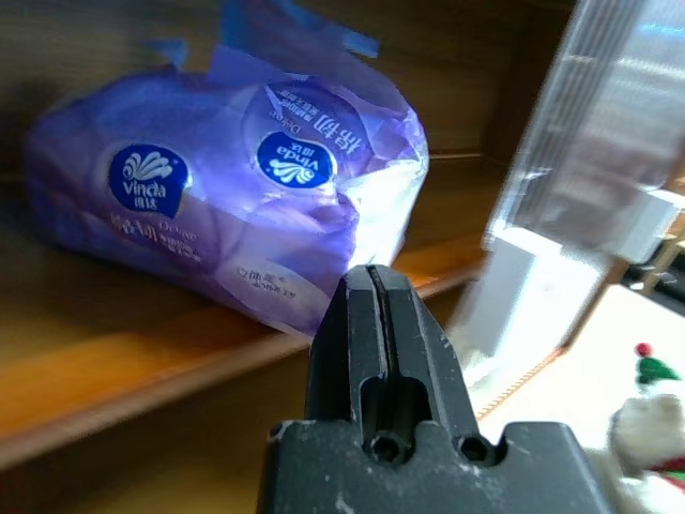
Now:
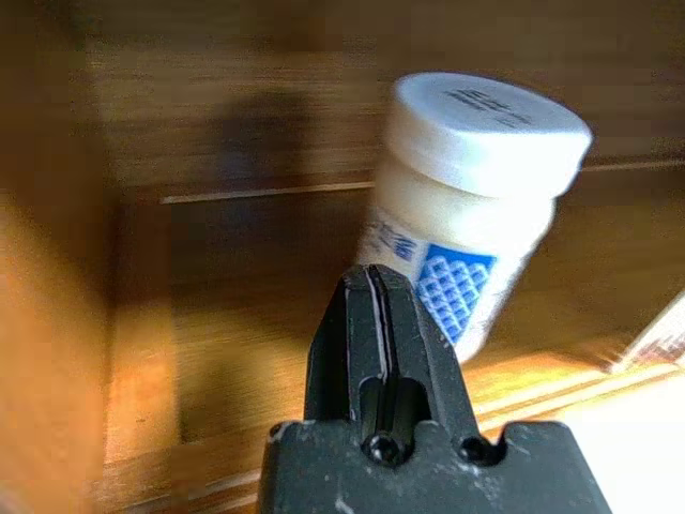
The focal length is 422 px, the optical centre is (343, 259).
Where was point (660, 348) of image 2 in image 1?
hidden
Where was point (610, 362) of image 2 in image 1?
hidden
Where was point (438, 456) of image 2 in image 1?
on the gripper
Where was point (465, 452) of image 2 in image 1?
on the gripper
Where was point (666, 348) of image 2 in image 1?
hidden
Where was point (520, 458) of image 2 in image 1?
on the gripper
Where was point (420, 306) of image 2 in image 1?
on the gripper
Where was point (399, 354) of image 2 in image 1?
on the gripper
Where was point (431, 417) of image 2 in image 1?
on the gripper
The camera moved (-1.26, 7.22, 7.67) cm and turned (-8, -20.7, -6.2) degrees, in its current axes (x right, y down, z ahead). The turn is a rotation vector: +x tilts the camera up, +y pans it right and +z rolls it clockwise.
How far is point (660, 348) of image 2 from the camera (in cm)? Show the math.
Same point in image 1: hidden, so can't triangulate
Estimated depth ≈ 17.7 cm
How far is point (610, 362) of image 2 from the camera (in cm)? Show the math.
Same point in image 1: hidden, so can't triangulate
Estimated depth ≈ 17.9 cm
